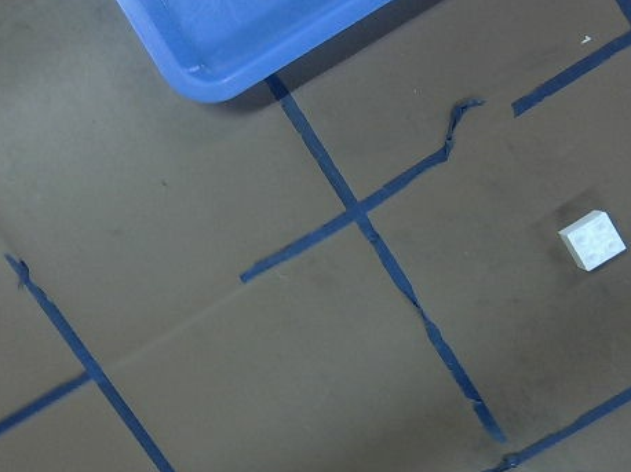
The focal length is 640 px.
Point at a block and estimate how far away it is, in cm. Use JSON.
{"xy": [591, 238], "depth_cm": 46.1}
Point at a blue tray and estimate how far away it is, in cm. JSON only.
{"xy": [223, 7], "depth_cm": 45.5}
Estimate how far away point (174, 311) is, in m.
0.496
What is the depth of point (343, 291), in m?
0.491
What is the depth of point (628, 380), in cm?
50.1
